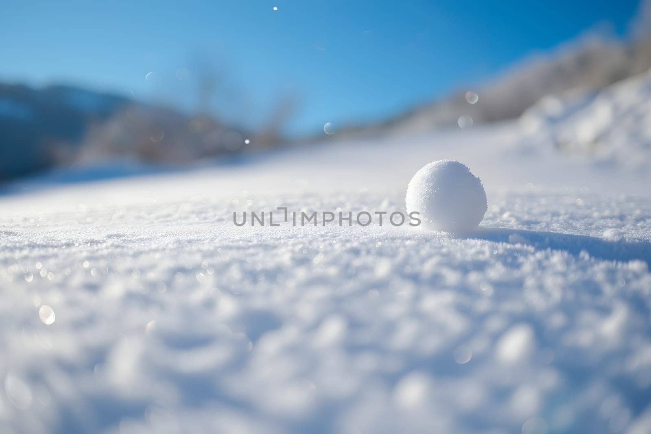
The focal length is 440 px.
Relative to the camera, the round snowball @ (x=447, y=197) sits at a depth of 420 mm.
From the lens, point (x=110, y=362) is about 253 mm away.
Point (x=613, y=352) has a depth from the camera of 263 mm.
